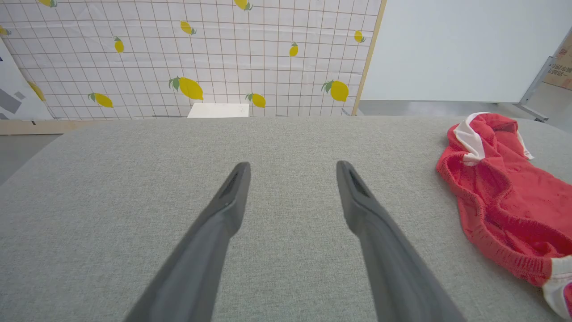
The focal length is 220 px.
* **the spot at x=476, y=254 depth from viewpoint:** 20.4 cm
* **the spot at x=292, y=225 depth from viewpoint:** 21.8 cm
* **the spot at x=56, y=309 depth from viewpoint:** 15.5 cm
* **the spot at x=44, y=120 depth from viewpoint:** 84.6 cm
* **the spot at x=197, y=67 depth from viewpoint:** 78.6 cm
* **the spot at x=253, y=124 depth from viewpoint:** 38.1 cm
